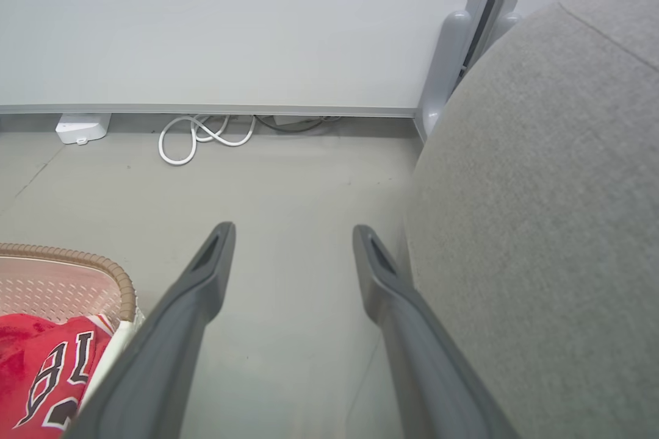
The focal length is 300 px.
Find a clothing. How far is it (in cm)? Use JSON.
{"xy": [12, 366], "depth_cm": 24.6}
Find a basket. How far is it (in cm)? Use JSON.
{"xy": [61, 256], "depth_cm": 27.2}
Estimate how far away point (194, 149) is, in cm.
60.9
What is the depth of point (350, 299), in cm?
40.5
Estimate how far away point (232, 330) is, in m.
0.381
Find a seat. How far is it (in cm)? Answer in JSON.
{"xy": [548, 214], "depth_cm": 13.1}
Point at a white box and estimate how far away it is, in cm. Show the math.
Pixel: (82, 128)
Edge pixels: (55, 129), (107, 128)
Size in pixels = sqrt((107 - 55)^2 + (129 - 128)^2) = 52 px
Actual size: about 10.3 cm
Distance = focal length * actual size / size in pixels = 300 * 10.3 / 52 = 59.4 cm
